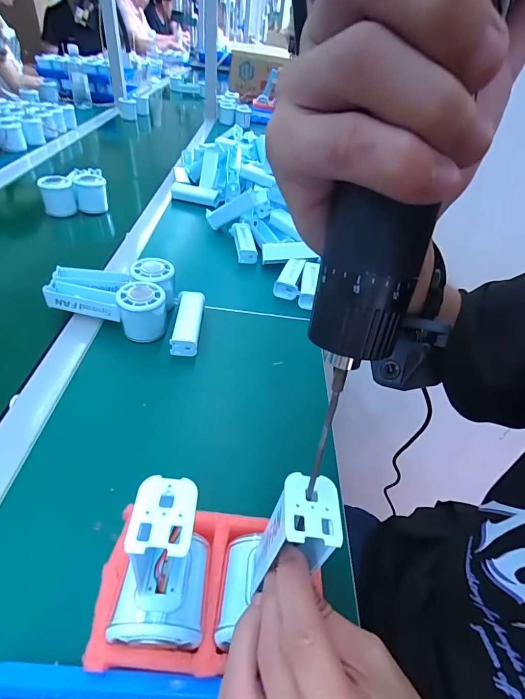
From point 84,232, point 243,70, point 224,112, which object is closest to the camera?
point 84,232

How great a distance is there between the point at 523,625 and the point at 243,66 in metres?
2.477

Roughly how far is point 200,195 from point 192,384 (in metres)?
0.514

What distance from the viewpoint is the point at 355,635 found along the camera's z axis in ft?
0.554

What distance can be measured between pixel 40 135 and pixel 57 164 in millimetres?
143

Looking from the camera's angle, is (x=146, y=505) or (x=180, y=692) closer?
(x=146, y=505)

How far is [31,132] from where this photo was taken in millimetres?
995

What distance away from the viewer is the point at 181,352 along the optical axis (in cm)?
45.2

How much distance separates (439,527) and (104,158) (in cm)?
188.7

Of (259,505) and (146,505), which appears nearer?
(146,505)

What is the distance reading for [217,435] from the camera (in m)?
0.460

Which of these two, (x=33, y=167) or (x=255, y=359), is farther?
(x=33, y=167)

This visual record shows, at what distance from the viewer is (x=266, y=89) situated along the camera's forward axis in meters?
2.068

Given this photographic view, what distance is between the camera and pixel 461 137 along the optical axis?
0.092 metres

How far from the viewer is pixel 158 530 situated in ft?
0.495

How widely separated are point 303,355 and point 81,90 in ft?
5.234

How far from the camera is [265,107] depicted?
1.779 metres

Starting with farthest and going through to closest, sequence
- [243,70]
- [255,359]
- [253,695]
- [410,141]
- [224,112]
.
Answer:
1. [243,70]
2. [224,112]
3. [255,359]
4. [253,695]
5. [410,141]

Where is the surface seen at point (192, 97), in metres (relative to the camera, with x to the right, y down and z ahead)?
(-0.416, -1.491, 2.139)

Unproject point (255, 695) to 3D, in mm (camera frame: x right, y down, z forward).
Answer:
(-3, 143, 150)

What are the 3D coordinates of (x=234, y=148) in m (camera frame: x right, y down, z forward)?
(-0.072, -0.511, 0.919)

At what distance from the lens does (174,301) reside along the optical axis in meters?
0.513

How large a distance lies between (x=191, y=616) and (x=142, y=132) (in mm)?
1790
